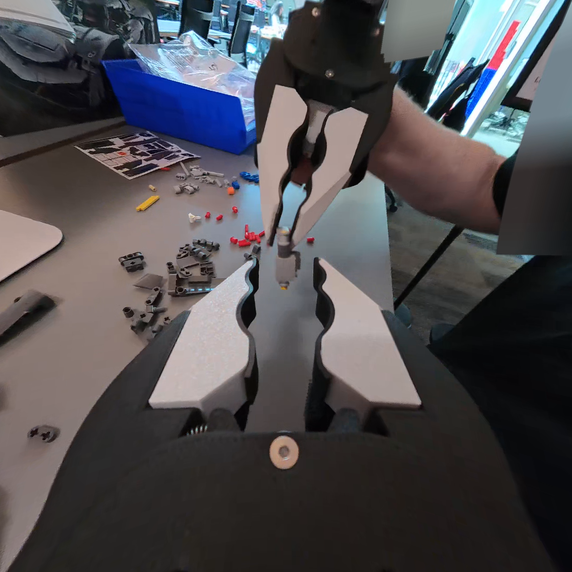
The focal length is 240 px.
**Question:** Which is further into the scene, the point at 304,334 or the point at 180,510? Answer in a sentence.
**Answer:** From the camera's viewpoint, the farther of the point at 304,334 and the point at 180,510 is the point at 304,334.

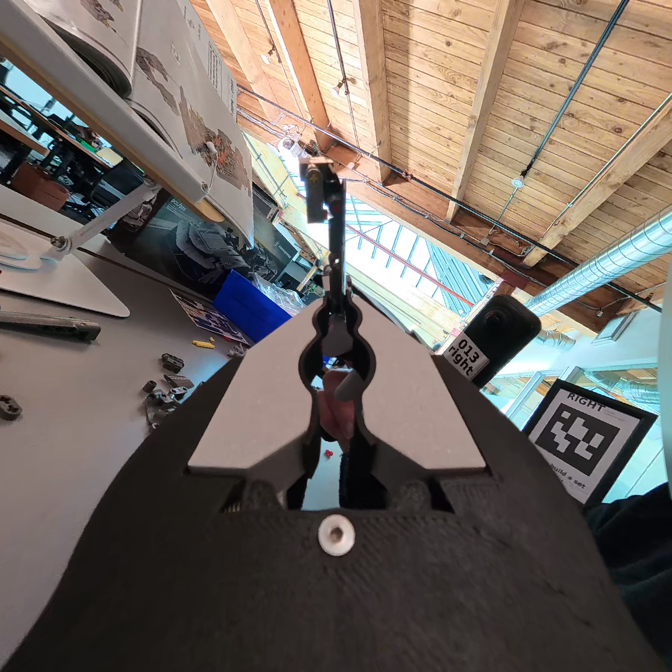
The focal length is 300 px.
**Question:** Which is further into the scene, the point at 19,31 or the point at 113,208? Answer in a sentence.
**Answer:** From the camera's viewpoint, the farther of the point at 19,31 and the point at 113,208 is the point at 113,208.

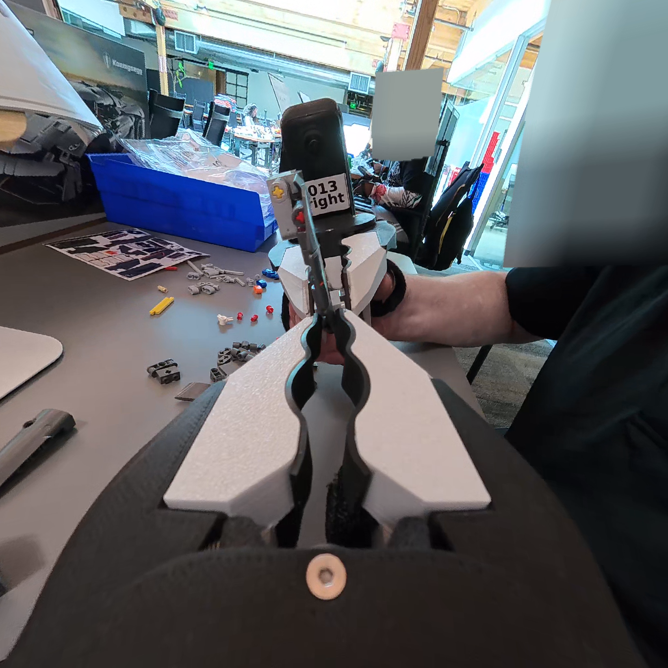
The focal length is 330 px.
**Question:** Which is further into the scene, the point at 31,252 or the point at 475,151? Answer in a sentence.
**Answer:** From the camera's viewpoint, the farther of the point at 31,252 and the point at 475,151 is the point at 475,151.

